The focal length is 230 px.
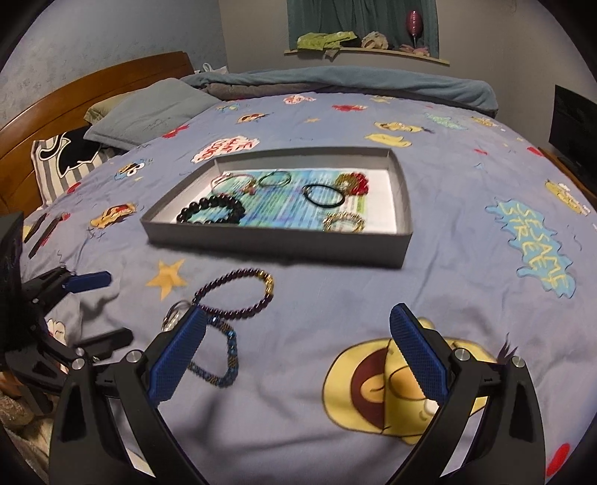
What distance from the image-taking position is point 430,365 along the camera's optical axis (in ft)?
0.212

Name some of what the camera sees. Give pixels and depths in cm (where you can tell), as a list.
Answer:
- gold bracelet (343,222)
- blue bedspread (448,269): 15.8 cm
- black bead bracelet (210,211)
- black band (323,195)
- grey tray (276,245): 19.3 cm
- blue beaded bracelet (224,357)

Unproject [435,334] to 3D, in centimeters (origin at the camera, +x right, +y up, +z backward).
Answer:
(5.8, -3.7, -7.7)

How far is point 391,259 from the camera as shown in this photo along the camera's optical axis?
0.170 metres

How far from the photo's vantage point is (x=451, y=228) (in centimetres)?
20.2

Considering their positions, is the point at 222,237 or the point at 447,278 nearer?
the point at 447,278

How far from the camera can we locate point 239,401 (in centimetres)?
12.5

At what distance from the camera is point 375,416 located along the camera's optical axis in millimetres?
105

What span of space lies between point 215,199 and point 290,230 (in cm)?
16.3

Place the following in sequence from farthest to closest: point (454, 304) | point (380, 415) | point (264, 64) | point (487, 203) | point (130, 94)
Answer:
1. point (264, 64)
2. point (130, 94)
3. point (487, 203)
4. point (454, 304)
5. point (380, 415)

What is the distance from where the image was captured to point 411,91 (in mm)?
837

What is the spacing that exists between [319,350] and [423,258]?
0.117 m

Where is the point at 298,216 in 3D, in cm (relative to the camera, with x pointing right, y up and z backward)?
(0.3, 3.1, -25.0)

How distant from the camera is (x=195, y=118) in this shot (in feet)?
2.685

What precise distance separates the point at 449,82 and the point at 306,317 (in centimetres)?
130.2

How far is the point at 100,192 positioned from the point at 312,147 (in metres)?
0.582

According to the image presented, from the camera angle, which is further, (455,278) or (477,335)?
(455,278)

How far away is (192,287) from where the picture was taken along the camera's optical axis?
0.200 m
